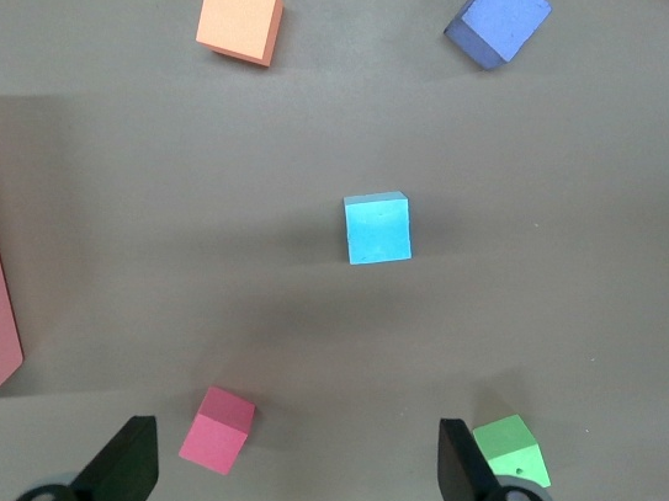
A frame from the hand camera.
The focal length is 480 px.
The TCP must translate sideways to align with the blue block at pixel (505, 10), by 0.16 m right.
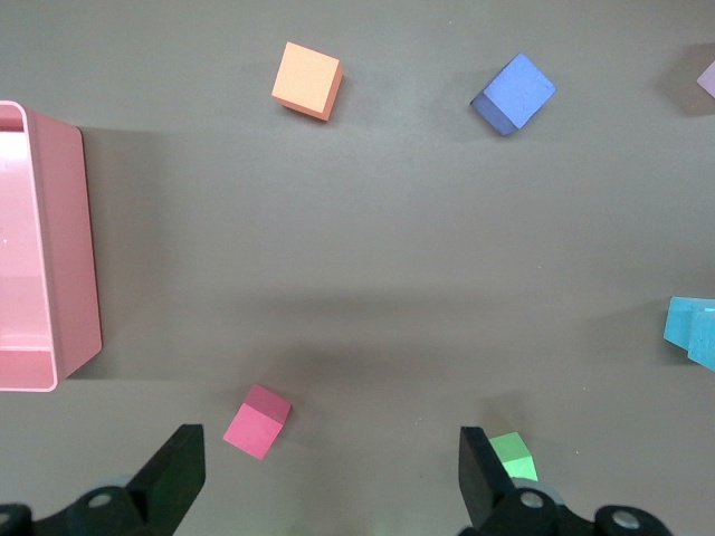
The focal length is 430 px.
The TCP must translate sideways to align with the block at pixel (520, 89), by 0.18 m right.
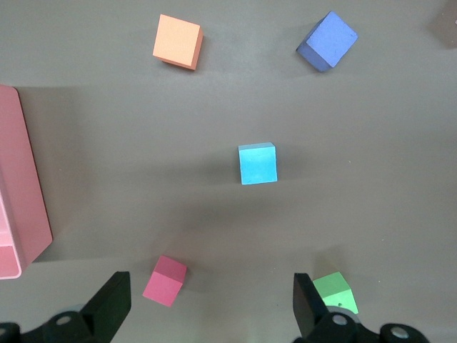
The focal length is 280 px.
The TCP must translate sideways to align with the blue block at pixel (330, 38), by 0.16 m right.
